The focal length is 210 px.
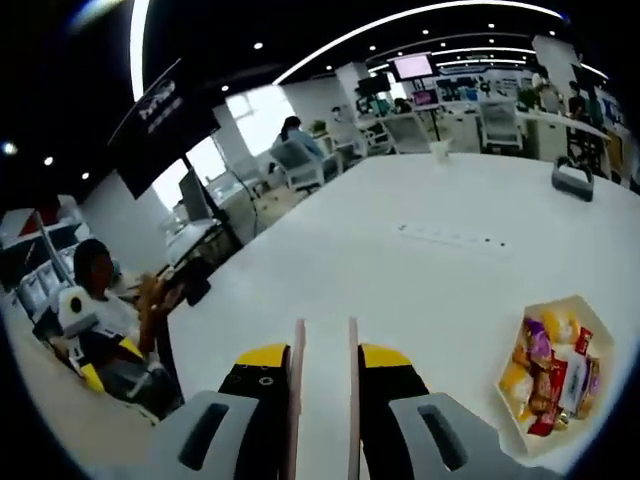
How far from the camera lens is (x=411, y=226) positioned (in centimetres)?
45.5

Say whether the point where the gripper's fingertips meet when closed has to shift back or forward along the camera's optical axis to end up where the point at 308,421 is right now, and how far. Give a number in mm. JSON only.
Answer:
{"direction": "forward", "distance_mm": 80}

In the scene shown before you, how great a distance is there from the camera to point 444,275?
31.3 cm

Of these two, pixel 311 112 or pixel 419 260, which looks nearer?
pixel 419 260

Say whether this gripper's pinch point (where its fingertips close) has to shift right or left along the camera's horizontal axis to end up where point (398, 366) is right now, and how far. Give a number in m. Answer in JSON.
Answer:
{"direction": "right", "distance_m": 0.023}

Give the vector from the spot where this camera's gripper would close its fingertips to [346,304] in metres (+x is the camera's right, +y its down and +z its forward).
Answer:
(0.029, 0.042, 0.227)

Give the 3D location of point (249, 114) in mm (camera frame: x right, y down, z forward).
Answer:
(-1720, -3136, 4057)

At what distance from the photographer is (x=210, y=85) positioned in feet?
9.689

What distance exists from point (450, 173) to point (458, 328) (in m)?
0.564

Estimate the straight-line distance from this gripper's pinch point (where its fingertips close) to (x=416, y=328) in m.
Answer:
0.192

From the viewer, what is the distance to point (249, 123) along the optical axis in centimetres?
411.5

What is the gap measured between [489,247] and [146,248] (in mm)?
4964

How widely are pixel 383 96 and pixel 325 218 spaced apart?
3.825 meters

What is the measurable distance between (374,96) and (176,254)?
12.914ft

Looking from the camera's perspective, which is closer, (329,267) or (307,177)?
(329,267)

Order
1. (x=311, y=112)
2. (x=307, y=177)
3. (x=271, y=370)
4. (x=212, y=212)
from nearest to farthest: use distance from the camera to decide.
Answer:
(x=271, y=370), (x=212, y=212), (x=307, y=177), (x=311, y=112)

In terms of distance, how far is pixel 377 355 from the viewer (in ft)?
0.306

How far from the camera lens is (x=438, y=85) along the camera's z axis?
3958 mm

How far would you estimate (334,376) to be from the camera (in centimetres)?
25.4

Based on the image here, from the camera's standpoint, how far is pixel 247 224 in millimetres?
2400

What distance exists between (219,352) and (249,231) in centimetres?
220.8

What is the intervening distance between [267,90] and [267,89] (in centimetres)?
3.4

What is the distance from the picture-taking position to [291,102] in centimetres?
453.6

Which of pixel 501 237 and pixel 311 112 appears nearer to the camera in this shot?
pixel 501 237

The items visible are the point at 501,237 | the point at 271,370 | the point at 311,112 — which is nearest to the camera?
the point at 271,370

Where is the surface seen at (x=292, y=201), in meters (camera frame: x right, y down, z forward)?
(-0.491, -0.753, 3.364)

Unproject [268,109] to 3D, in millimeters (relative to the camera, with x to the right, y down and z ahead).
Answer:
(-1332, -3400, 4286)
